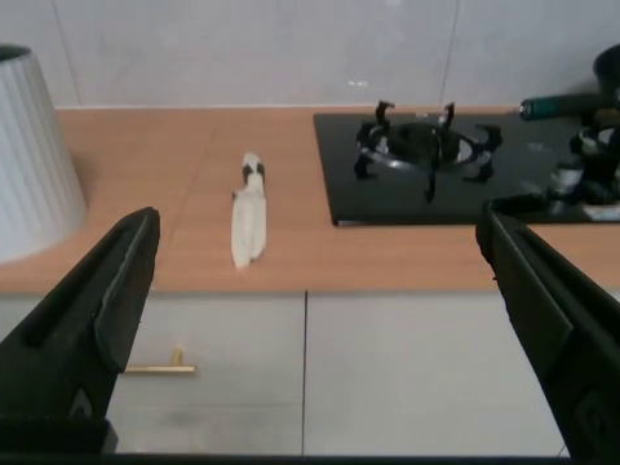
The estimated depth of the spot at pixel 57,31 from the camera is 82.7 centimetres.
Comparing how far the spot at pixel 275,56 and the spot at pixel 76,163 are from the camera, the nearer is the spot at pixel 76,163.
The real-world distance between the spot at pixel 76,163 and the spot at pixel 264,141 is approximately 31.3 centimetres.
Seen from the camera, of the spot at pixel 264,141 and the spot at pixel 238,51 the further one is the spot at pixel 238,51.
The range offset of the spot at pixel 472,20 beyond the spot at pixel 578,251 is 36.8 centimetres.
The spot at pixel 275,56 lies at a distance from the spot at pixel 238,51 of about 7.9 centimetres.
